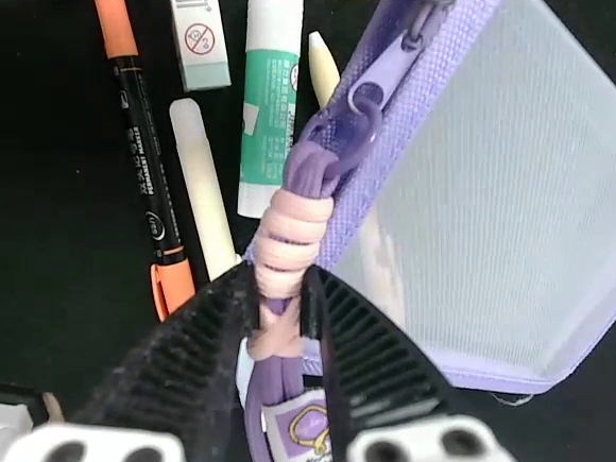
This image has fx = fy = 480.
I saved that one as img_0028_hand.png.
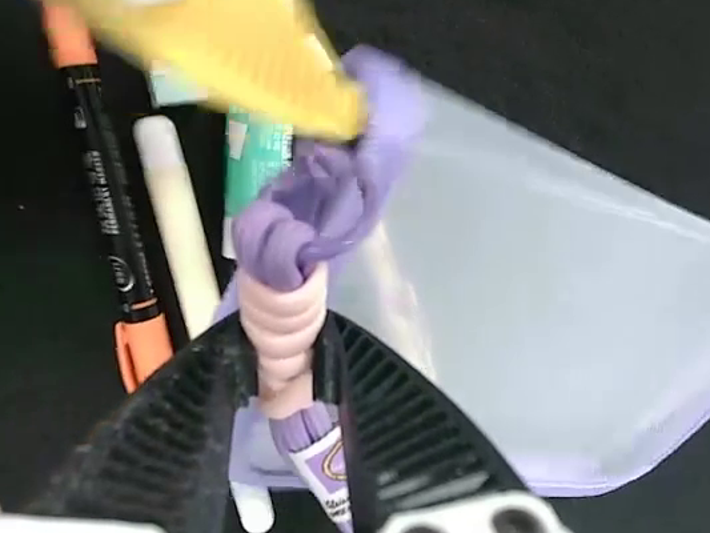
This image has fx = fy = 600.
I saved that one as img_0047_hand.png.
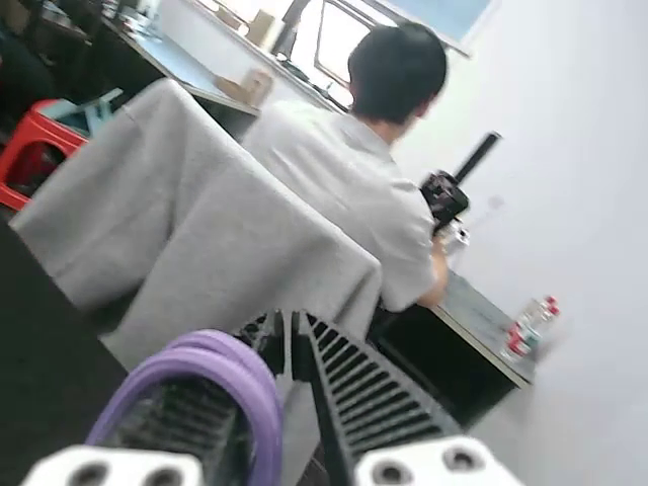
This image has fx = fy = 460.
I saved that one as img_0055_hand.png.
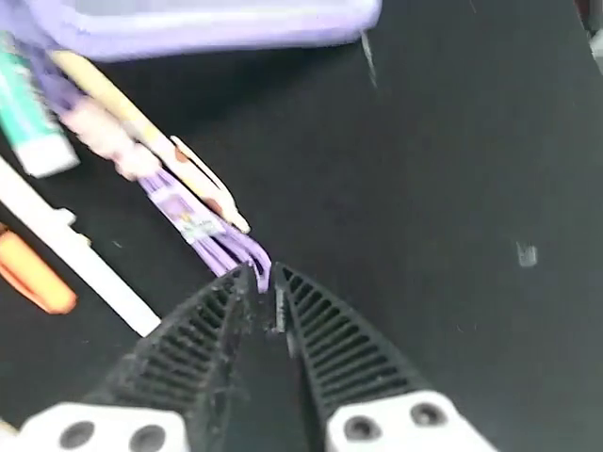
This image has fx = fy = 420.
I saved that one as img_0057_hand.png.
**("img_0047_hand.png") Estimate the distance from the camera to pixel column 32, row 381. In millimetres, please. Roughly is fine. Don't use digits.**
One hundred eighty-one millimetres

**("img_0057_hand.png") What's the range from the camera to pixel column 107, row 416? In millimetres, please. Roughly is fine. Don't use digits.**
Seventy-five millimetres

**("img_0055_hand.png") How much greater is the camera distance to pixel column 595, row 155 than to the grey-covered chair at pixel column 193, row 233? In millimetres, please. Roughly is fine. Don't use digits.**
Nine hundred fifty-one millimetres

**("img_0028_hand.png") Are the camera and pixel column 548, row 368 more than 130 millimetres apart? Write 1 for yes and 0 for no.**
1

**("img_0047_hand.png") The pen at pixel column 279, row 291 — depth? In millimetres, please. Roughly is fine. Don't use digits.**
One hundred seventeen millimetres

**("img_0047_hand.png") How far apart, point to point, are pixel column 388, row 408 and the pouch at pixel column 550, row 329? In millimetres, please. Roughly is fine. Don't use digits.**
One hundred seventy-two millimetres

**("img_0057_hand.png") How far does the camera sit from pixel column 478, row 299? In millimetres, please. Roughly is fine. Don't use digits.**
Three hundred twenty millimetres

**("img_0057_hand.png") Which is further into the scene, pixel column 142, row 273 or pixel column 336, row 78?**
Pixel column 336, row 78

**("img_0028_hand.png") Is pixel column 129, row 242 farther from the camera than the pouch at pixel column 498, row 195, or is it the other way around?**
The pouch at pixel column 498, row 195

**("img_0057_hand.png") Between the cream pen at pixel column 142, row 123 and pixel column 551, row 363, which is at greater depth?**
Pixel column 551, row 363

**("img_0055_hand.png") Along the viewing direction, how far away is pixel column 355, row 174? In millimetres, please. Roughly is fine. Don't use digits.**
Eight hundred forty-four millimetres

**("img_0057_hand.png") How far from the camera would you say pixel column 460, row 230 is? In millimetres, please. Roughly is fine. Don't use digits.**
Three hundred eleven millimetres

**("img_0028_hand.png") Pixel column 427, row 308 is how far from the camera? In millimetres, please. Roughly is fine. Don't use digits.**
Two hundred thirty-eight millimetres

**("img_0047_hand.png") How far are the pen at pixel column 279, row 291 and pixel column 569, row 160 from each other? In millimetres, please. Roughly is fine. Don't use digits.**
One hundred sixty-four millimetres

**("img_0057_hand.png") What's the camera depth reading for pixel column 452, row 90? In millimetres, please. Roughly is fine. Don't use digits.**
Three hundred three millimetres

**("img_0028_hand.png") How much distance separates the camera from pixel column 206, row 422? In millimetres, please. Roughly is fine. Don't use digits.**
Ninety millimetres

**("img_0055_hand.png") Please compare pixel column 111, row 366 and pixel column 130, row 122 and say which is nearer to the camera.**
Pixel column 111, row 366

